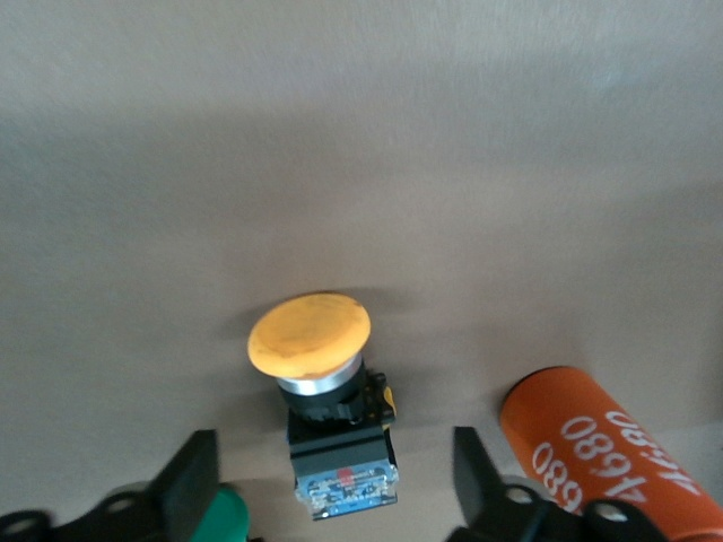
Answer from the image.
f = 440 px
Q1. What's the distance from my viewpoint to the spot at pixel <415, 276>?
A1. The spot at pixel <415, 276> appears at a camera distance of 15.6 centimeters.

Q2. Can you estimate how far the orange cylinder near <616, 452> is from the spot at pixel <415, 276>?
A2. Straight-line distance, the spot at pixel <415, 276> to the orange cylinder near <616, 452>: 8.7 centimeters.

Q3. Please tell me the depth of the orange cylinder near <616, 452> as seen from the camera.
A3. The depth of the orange cylinder near <616, 452> is 14.1 centimeters.

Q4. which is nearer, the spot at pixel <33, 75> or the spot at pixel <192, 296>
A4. Checking the spot at pixel <33, 75> against the spot at pixel <192, 296>, the one with less depth is the spot at pixel <33, 75>.

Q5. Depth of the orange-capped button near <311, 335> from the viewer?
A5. The range from the camera to the orange-capped button near <311, 335> is 13.5 centimeters.

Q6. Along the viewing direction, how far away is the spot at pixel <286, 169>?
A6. From the viewpoint of this photo, the spot at pixel <286, 169> is 13.6 centimeters away.

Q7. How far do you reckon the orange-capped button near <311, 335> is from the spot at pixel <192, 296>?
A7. Straight-line distance, the orange-capped button near <311, 335> to the spot at pixel <192, 296>: 4.6 centimeters.

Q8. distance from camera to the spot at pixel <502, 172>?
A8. The depth of the spot at pixel <502, 172> is 14.5 centimeters.

